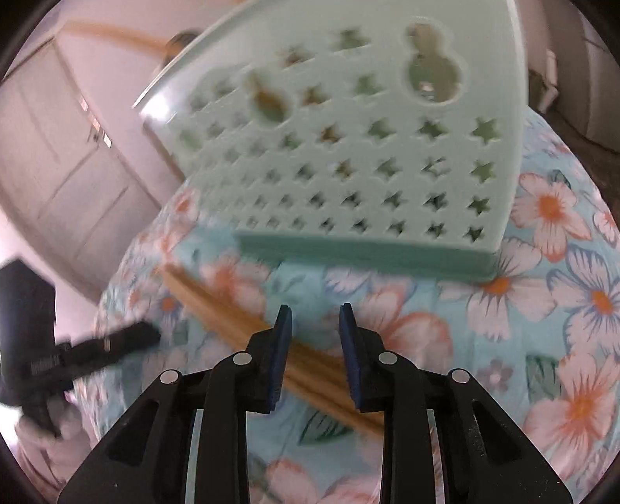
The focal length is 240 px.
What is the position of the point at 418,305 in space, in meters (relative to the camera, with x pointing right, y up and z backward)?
(0.052, -0.026, -0.106)

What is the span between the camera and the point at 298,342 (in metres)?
0.114

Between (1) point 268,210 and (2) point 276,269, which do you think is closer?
(1) point 268,210

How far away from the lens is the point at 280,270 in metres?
0.153

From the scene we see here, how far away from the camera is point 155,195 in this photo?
1420 mm

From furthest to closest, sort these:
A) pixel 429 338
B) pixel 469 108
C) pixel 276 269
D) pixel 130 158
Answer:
pixel 130 158, pixel 276 269, pixel 429 338, pixel 469 108

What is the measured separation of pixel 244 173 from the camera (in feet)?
0.380

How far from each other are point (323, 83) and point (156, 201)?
1832 mm

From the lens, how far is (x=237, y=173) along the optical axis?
0.118 metres

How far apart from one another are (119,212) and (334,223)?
5.770ft

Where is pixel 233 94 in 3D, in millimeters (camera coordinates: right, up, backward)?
(-30, 62, -77)

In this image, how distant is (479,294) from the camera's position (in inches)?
3.79

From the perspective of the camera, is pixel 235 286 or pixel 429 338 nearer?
pixel 429 338

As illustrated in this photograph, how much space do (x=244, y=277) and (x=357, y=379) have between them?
0.338ft

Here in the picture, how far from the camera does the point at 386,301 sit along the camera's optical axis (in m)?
0.115

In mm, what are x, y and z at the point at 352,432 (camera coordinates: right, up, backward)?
(18, -77, -80)

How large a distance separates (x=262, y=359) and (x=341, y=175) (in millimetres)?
77

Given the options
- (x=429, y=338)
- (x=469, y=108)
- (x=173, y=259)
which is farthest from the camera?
(x=173, y=259)

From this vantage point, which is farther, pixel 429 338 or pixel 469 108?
pixel 429 338

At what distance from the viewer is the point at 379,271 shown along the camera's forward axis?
12.6cm

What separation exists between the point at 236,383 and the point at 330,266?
9.0cm

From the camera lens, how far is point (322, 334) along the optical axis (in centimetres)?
11.5
